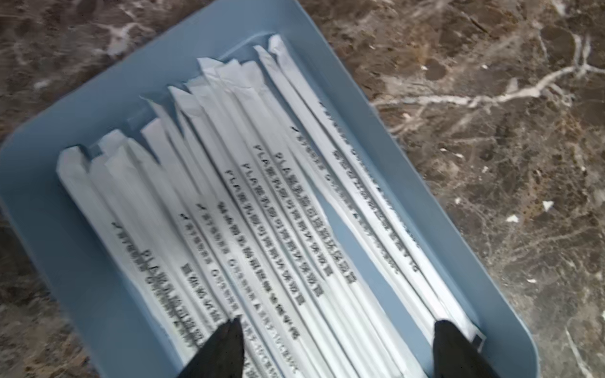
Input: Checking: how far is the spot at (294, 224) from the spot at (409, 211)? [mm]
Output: My estimate is 75 mm.
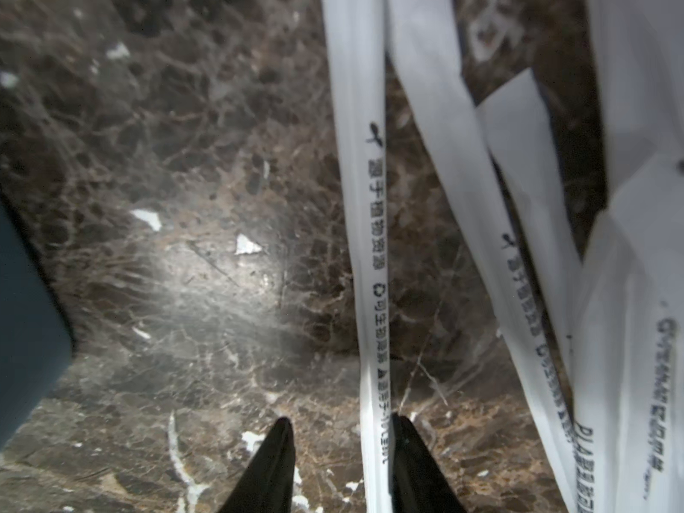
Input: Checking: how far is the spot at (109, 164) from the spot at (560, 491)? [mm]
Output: My estimate is 200 mm.
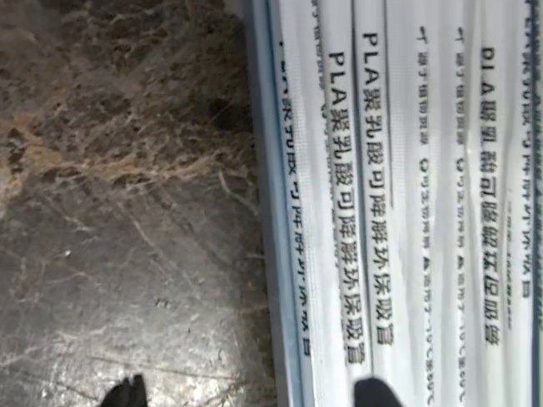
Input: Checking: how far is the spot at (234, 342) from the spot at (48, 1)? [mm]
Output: My estimate is 110 mm.
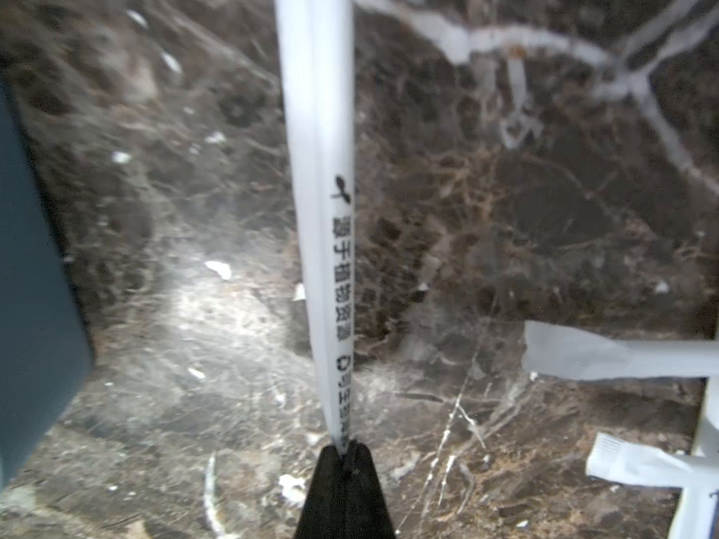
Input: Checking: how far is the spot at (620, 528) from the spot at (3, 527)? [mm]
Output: My estimate is 275 mm.
